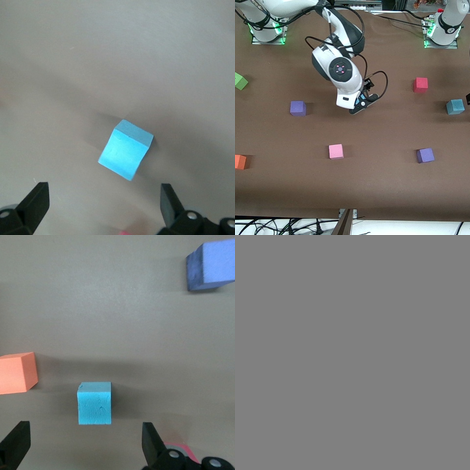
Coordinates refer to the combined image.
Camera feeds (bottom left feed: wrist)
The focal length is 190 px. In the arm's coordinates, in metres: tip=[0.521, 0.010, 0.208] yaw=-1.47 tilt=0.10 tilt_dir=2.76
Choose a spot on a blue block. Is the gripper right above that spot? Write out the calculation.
Blue block: at (95, 403)
Going straight down, the gripper lands at: (98, 366)
Error right in the picture: about -0.004 m
Error up in the picture: about -0.049 m
Picture right, in the arm's axes = (cos(yaw), sin(yaw)) = (cos(-1.47), sin(-1.47)) = (0.101, -0.995)
Picture up, in the arm's axes = (-sin(yaw), cos(yaw)) = (0.995, 0.101)
Move = error right * picture right + error up * picture up = -0.004 * (0.101, -0.995) + (-0.049) * (0.995, 0.101) = (-0.049, -0.001) m
Target = tip + move = (0.521, 0.010) + (-0.049, -0.001) = (0.472, 0.009) m
Length of the move = sqrt((-0.049)^2 + (-0.001)^2) = 0.049 m
Lined up (within 0.02 m)? 0.049 >= 0.02, so no
